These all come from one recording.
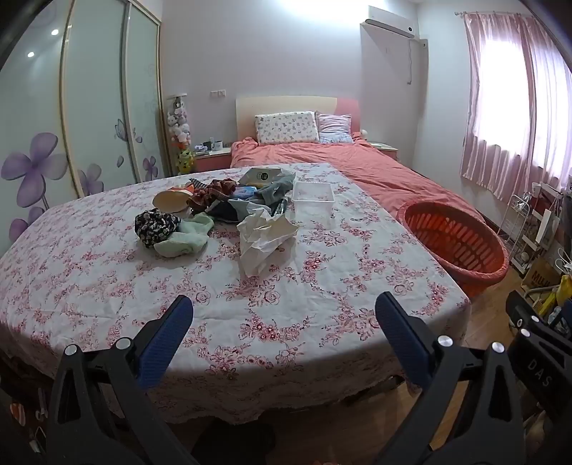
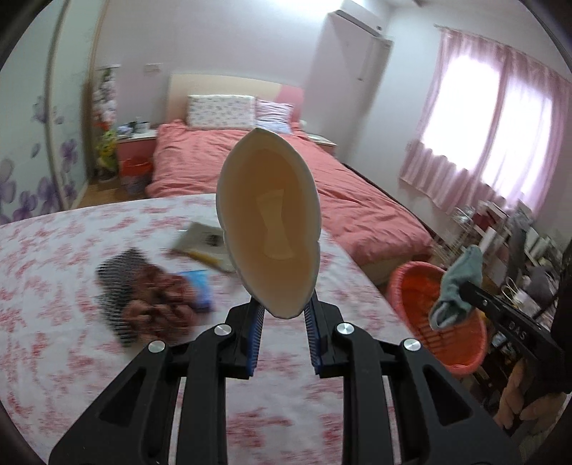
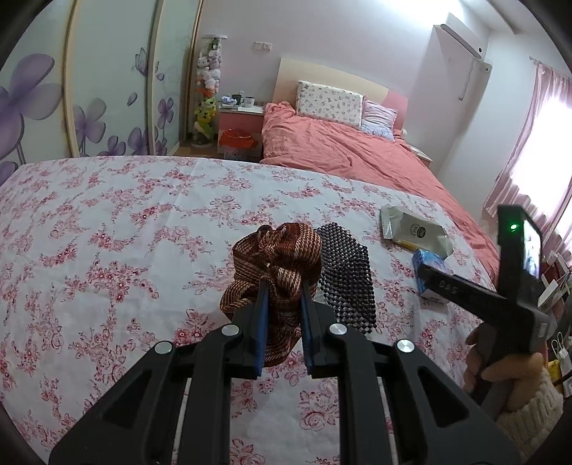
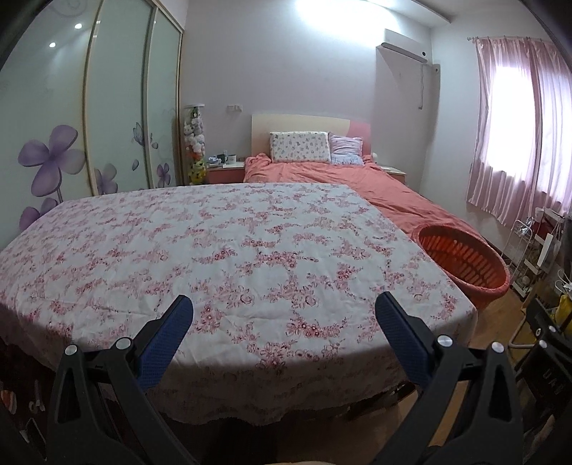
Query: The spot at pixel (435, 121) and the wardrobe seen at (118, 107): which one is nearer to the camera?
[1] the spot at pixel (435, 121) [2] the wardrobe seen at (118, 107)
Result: 2
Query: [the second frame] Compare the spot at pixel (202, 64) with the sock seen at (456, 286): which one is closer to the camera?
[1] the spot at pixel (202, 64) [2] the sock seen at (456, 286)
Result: 2
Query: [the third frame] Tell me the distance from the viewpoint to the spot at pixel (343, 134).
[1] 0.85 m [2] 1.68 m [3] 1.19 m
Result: 2
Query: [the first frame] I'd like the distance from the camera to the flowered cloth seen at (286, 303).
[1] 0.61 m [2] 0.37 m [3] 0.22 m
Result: 3
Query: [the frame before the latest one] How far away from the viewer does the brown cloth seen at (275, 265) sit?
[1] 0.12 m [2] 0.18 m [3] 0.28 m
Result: 1
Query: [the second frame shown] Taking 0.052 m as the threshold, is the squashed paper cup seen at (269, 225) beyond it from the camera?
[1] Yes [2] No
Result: 1
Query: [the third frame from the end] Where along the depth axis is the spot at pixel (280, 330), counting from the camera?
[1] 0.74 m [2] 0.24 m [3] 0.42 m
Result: 2
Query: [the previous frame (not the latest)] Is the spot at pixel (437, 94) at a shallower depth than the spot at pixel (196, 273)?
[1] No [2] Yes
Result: 1
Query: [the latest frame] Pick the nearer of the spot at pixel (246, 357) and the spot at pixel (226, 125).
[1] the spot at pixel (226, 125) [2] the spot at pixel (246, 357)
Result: 2
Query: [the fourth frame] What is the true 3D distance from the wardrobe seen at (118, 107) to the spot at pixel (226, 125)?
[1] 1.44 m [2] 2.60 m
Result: 1
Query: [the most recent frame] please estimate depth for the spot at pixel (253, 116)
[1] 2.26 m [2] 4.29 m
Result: 1
